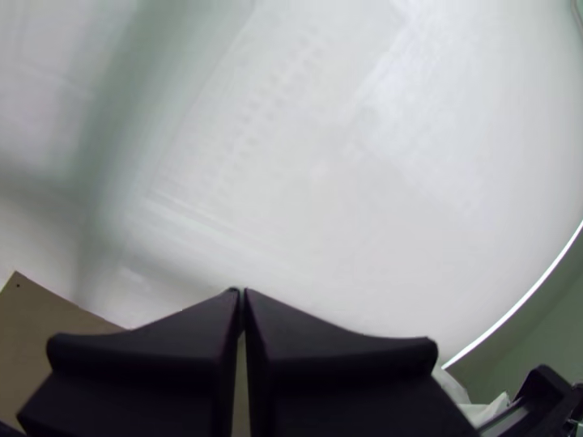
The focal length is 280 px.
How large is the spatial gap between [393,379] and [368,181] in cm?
39.4

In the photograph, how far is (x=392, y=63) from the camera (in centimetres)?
31.6

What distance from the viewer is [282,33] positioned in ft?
0.909

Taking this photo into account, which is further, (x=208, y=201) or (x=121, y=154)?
(x=208, y=201)

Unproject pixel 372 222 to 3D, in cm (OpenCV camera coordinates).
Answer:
(13.9, 0.6, 46.2)

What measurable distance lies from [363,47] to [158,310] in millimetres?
572

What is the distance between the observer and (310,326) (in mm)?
64

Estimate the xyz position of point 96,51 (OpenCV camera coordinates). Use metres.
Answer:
(-0.225, -0.210, 0.233)

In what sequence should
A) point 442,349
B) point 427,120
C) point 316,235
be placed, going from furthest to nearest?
point 442,349 → point 316,235 → point 427,120

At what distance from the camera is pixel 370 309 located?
0.608 m

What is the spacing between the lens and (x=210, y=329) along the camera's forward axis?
5.7 centimetres

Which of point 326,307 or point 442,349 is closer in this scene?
point 326,307

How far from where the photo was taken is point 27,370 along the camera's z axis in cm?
22.5

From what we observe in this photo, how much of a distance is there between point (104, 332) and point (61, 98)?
0.393 metres

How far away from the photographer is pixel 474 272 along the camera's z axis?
0.631m

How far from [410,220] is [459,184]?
12.1cm

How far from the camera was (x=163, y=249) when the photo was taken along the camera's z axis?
1.375 ft

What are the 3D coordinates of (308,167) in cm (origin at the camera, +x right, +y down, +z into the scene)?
(2.5, -7.1, 38.4)

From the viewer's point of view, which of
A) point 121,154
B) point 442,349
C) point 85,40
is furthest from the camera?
point 442,349

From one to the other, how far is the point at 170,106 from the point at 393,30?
12.10 inches

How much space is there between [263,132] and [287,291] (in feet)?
1.003

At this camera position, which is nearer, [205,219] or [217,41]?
[217,41]

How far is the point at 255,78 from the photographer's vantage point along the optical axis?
0.303 metres
